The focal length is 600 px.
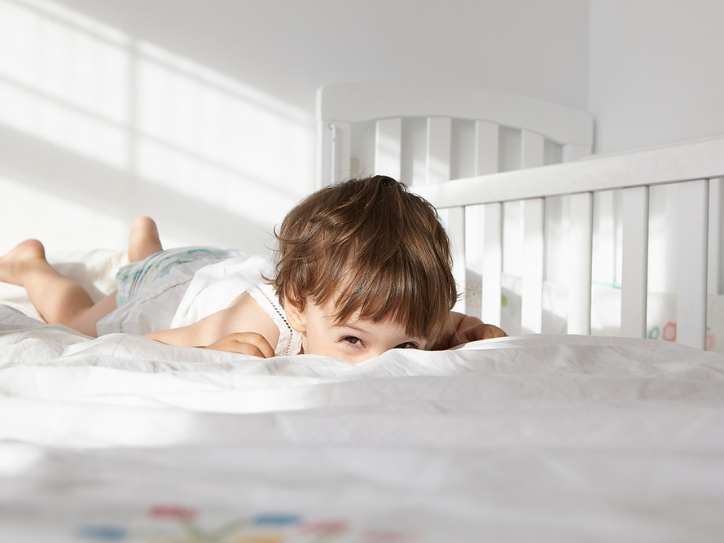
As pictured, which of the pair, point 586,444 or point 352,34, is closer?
point 586,444

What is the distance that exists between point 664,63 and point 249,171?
127 centimetres

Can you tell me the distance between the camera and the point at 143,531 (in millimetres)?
209

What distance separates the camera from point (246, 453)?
0.91ft

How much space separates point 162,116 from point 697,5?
1528mm

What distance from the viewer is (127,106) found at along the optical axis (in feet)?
5.46

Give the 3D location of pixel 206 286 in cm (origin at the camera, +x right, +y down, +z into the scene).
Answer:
(-31, 3, 121)

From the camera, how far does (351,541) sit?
0.20 m

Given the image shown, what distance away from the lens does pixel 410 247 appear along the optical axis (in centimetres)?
77

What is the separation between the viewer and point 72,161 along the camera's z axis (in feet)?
5.34

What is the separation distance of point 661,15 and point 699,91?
0.30 m

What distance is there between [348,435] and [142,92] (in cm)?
159

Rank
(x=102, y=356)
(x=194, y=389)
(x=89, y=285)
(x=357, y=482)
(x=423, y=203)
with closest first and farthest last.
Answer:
(x=357, y=482) → (x=194, y=389) → (x=102, y=356) → (x=423, y=203) → (x=89, y=285)

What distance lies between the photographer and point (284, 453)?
0.28 meters

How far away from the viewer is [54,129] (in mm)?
1615

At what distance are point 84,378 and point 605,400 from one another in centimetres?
36

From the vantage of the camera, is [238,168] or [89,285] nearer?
[89,285]

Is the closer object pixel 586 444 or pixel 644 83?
pixel 586 444

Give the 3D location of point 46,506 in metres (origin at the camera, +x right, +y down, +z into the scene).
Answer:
(-0.12, 0.09, 0.22)

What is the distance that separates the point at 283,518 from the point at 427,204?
0.70m

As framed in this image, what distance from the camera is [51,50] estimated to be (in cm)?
160

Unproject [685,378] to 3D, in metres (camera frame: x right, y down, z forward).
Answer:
(0.27, 0.09, 0.50)

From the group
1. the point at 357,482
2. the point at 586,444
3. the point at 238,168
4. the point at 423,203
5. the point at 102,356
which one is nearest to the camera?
the point at 357,482
